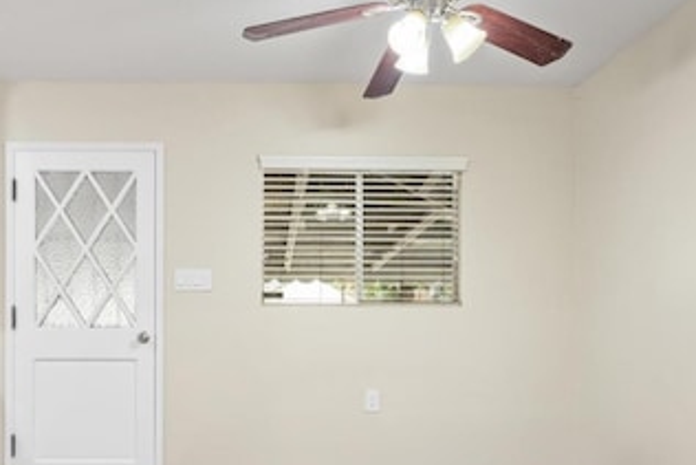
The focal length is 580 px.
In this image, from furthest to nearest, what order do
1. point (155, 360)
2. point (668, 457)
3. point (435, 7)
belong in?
point (155, 360) → point (668, 457) → point (435, 7)

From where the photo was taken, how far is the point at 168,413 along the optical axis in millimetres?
3136

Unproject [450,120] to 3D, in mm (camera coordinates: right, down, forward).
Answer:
(567, -622, 3628)

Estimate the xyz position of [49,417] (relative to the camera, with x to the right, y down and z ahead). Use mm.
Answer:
(-1728, 1062, 3048)

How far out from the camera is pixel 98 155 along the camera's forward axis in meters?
3.33

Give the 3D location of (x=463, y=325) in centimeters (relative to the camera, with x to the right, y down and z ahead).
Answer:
(66, 56, 346)

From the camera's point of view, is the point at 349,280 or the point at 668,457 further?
the point at 349,280

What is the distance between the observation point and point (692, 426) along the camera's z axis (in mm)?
2524

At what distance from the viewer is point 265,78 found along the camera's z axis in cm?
343

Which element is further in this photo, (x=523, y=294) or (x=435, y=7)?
(x=523, y=294)

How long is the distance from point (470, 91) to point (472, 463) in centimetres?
218

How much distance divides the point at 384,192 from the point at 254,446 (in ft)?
5.47

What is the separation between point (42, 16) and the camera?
2659mm

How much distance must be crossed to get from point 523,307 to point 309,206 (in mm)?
1394

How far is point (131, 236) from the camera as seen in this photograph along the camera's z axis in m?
3.30

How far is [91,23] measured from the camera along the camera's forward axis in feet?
8.95

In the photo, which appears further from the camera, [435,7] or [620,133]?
[620,133]

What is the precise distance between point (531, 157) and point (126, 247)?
244cm

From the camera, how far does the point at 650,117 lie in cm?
300

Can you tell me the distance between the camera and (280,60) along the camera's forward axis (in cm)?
320

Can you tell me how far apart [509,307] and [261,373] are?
152cm

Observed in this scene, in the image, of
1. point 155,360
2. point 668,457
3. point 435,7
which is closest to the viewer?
point 435,7

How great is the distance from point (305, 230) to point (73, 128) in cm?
146
